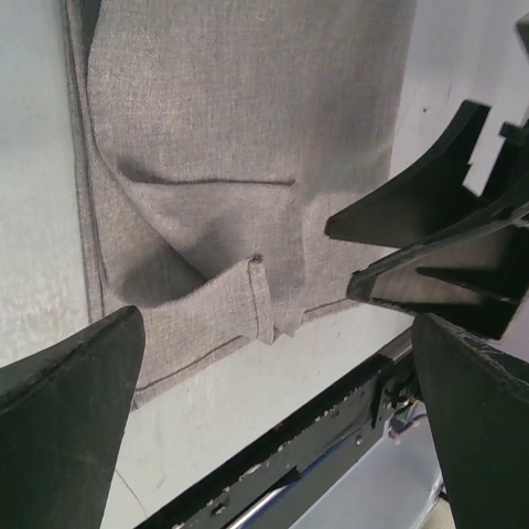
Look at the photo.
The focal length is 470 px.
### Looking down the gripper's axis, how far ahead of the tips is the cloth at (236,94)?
roughly 148 millimetres

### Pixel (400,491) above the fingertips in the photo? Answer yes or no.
no

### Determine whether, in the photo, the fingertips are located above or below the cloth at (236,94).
below

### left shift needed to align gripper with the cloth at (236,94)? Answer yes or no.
yes

